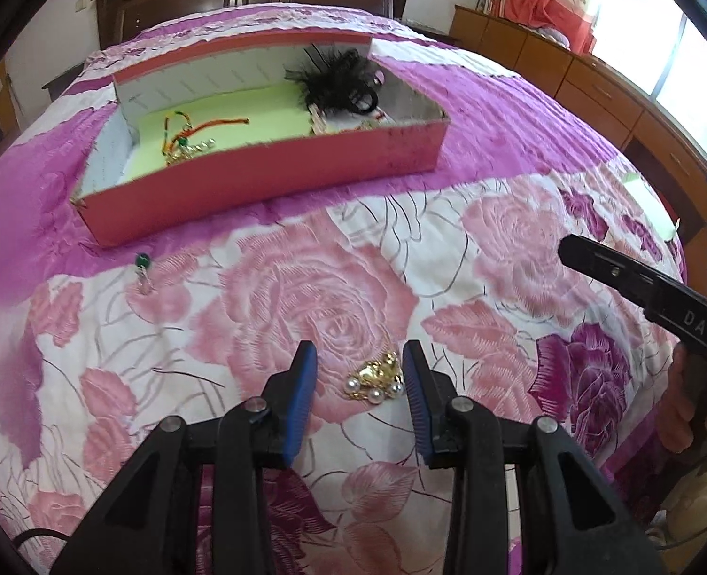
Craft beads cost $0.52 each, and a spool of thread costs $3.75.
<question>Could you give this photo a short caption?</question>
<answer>Gripper reaching for gold jewelry</answer>
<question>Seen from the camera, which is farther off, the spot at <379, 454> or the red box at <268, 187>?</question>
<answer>The red box at <268, 187>, by depth.</answer>
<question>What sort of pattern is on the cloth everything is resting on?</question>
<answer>A floral pattern</answer>
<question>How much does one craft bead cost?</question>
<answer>$0.52</answer>
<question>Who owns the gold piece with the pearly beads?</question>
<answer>Can't tell from the photo</answer>
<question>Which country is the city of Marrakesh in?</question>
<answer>Marrakesh is in Morocco.</answer>
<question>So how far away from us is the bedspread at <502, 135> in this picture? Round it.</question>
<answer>The depth is 29 centimetres.</answer>
